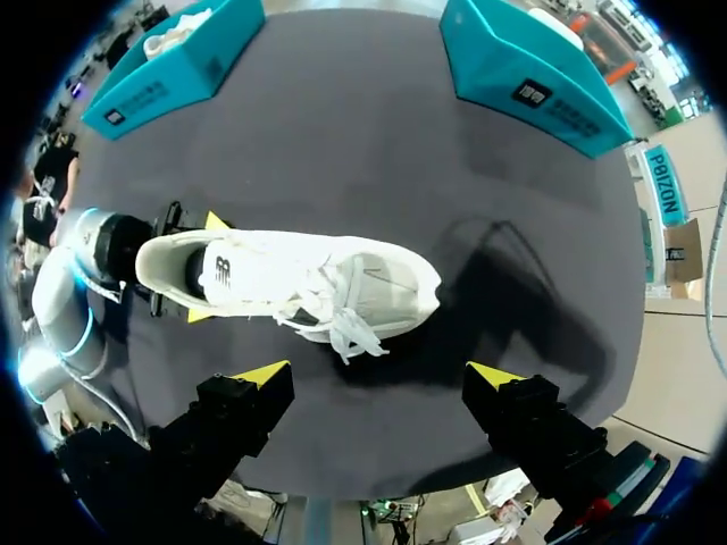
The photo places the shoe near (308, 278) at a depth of 17.5 centimetres.
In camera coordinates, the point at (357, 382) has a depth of 26.2 centimetres.
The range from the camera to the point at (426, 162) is 27.6 centimetres.
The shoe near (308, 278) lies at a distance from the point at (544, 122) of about 46.0 centimetres.
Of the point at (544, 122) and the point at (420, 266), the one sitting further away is the point at (544, 122).
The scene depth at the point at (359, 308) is 19.3 centimetres.
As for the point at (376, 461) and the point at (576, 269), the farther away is the point at (576, 269).
